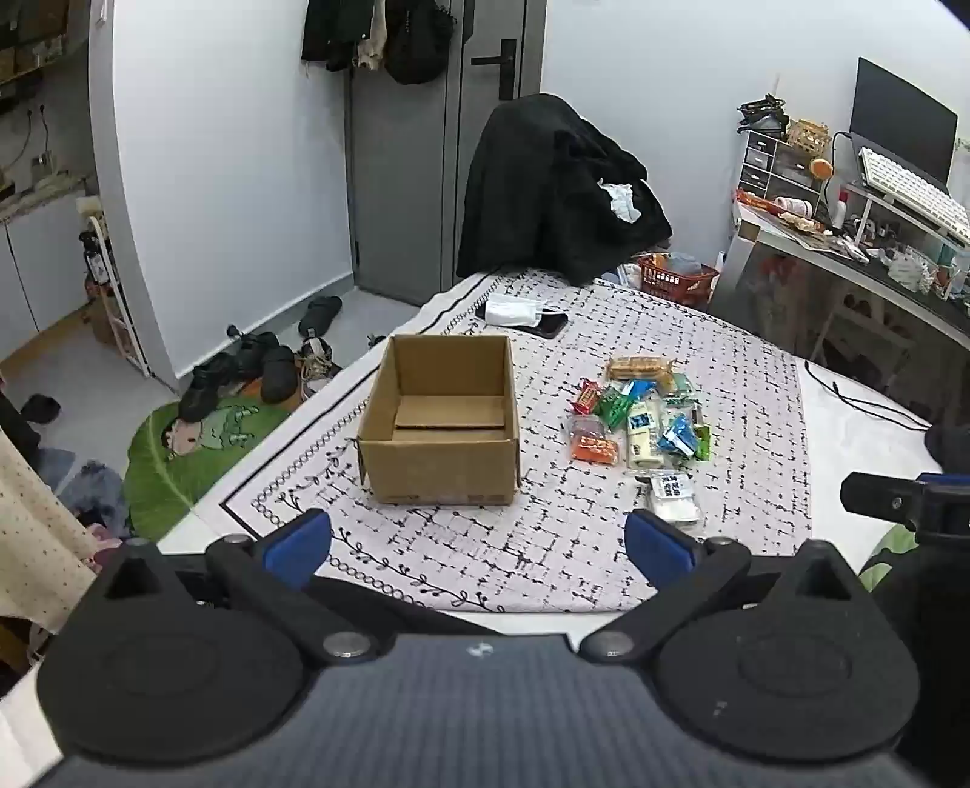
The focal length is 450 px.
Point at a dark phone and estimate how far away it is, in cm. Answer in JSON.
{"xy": [550, 323], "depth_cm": 74.8}
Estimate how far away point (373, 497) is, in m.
0.48
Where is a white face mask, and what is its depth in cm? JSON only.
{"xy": [503, 310], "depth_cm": 73.1}
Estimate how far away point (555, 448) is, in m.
0.54
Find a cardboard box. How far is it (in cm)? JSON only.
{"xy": [439, 425], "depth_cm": 55.9}
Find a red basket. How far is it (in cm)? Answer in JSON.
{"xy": [692, 291], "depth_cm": 85.0}
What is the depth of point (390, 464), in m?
0.42
